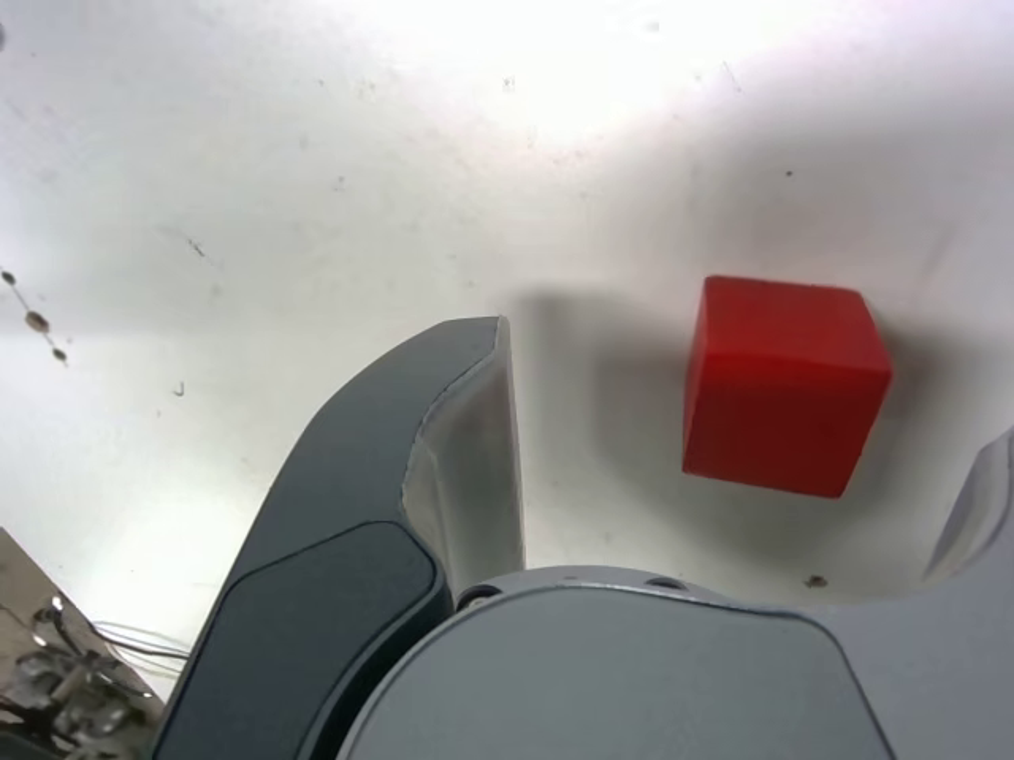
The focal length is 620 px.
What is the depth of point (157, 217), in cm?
21.2
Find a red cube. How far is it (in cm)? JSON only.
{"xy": [786, 385], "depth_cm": 14.2}
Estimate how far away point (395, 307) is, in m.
0.208
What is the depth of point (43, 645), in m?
2.283
